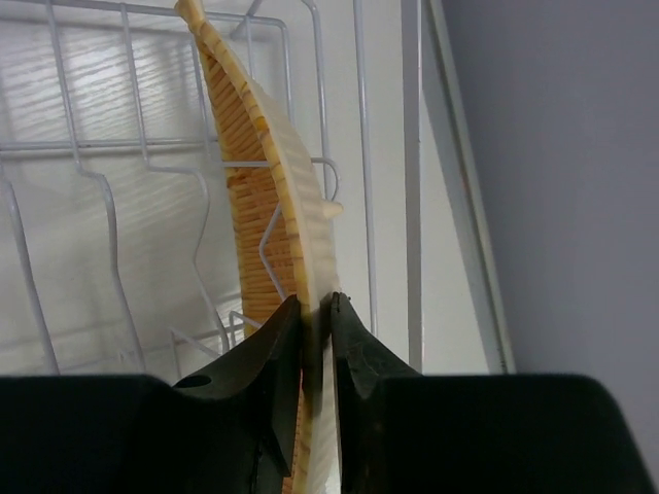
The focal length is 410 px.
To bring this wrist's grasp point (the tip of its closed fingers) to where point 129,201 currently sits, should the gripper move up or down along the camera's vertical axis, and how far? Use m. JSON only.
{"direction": "up", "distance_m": 0.046}

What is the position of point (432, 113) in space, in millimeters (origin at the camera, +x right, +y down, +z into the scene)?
(80, -107, 319)

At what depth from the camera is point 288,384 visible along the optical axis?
0.10 metres

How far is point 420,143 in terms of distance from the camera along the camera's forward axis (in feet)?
1.04

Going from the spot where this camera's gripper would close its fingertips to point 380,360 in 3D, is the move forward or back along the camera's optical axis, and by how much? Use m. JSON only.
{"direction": "back", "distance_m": 0.063}

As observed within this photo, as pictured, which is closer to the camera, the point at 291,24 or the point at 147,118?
the point at 147,118

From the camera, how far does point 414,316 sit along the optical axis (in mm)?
344

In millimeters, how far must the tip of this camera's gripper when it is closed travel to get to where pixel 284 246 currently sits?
35

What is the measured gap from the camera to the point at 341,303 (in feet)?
0.43

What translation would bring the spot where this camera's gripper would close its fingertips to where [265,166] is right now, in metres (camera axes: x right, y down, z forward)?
(-0.023, -0.055, 0.024)

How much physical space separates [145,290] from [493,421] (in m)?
0.24

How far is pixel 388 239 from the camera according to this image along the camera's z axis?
31.8cm

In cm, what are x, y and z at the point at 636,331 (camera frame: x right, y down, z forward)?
(24.7, 6.6, 32.5)

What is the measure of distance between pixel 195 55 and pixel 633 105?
0.27 metres

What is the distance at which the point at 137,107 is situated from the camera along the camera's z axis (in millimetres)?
216

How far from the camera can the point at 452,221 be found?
348 mm

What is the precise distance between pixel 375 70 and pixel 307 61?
53 mm

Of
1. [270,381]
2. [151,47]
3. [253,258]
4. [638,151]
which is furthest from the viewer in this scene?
[638,151]

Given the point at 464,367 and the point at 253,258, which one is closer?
the point at 253,258

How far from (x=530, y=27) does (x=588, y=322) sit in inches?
9.92

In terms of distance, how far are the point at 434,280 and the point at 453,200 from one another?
0.07 m

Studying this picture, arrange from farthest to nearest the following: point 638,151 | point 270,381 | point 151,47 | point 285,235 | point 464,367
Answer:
point 464,367 → point 638,151 → point 151,47 → point 285,235 → point 270,381

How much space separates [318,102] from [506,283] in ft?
0.89

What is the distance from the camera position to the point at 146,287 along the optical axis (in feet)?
0.78

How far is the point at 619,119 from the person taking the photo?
0.27 metres

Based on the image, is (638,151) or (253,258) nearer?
(253,258)

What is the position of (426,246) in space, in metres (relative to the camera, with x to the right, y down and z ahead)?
(0.079, -0.003, 0.338)
